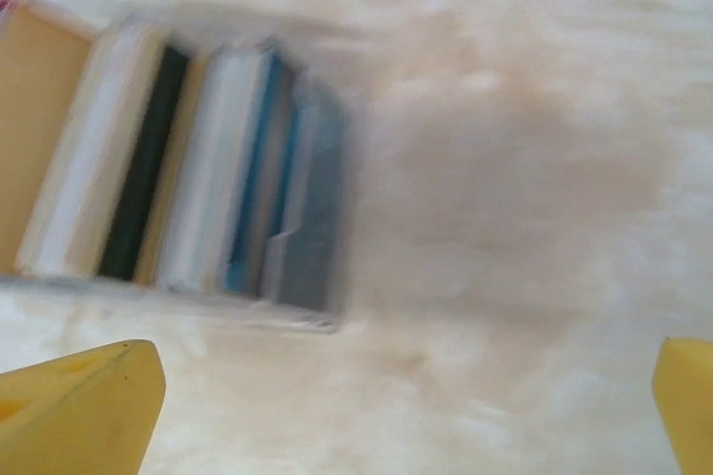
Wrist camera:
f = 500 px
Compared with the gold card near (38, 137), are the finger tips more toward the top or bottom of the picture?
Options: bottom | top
bottom

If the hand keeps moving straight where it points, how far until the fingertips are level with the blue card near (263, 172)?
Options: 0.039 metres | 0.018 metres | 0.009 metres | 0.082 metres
0.082 metres

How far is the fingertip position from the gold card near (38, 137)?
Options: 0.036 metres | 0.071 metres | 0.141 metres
0.141 metres

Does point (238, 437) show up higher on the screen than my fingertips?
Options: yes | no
no

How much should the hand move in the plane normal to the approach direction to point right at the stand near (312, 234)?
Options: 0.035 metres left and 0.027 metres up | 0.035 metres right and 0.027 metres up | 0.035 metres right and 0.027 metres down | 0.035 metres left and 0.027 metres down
0.035 metres left and 0.027 metres down

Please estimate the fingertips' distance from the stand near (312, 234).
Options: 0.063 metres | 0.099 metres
0.099 metres

